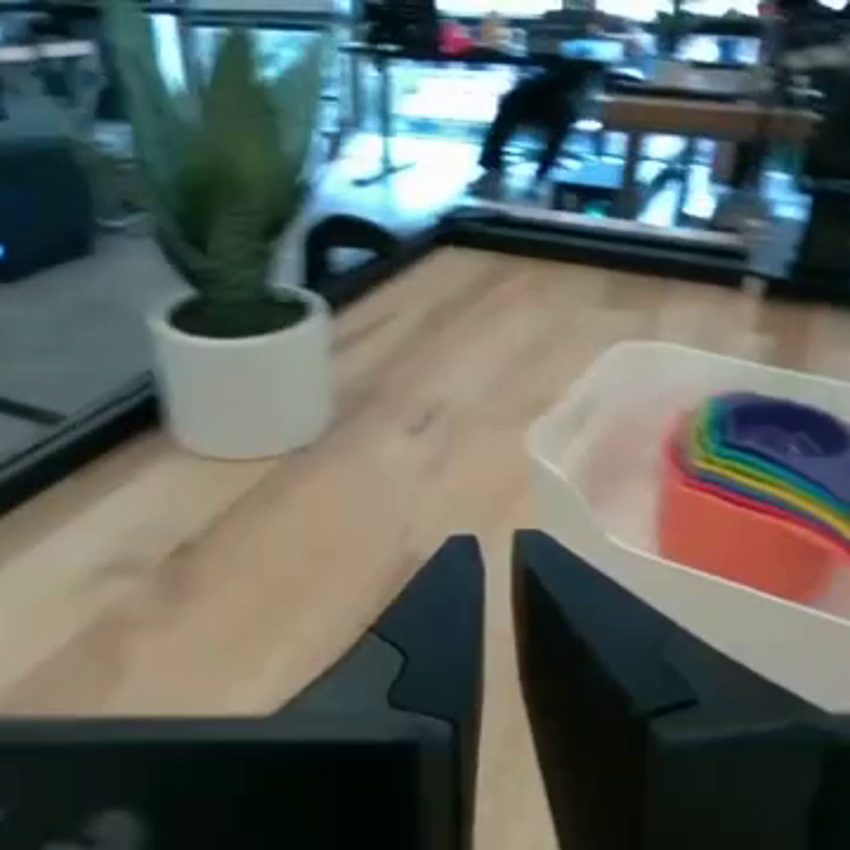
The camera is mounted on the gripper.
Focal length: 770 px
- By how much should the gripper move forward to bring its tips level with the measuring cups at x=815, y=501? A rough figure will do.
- Approx. 6 in
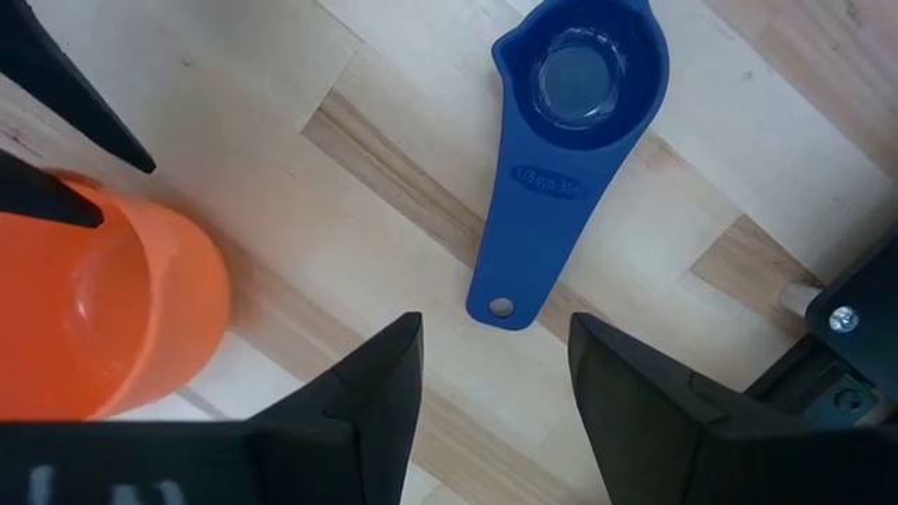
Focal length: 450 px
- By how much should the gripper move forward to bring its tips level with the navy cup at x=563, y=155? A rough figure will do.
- Approx. 2 in
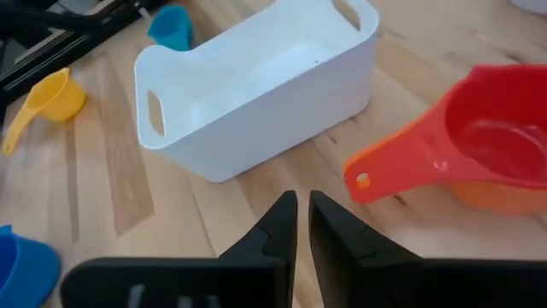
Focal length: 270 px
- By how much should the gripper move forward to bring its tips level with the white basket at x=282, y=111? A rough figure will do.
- Approx. 4 in
